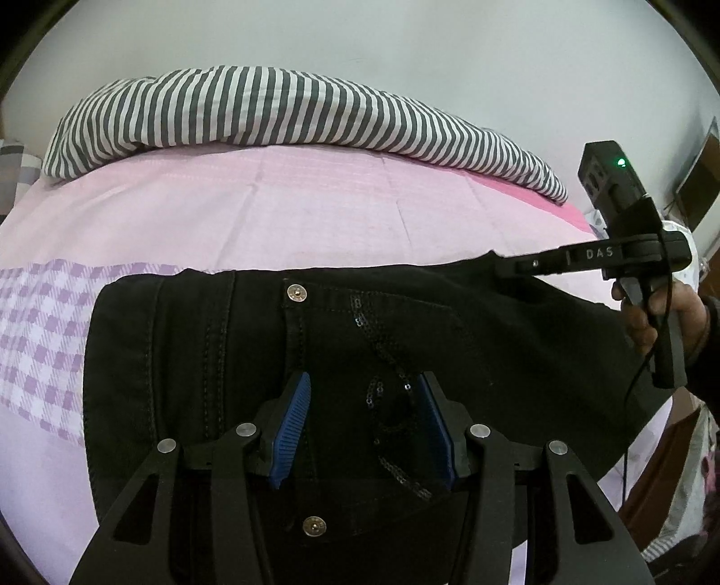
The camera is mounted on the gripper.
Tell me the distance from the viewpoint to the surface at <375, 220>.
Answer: Its depth is about 9.9 inches.
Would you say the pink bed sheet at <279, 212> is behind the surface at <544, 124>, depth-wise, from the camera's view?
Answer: No.
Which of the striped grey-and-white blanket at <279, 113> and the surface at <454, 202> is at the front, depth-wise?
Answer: the striped grey-and-white blanket at <279, 113>
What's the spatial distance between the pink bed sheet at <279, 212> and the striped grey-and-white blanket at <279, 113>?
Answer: About 5.7 inches, straight-line.
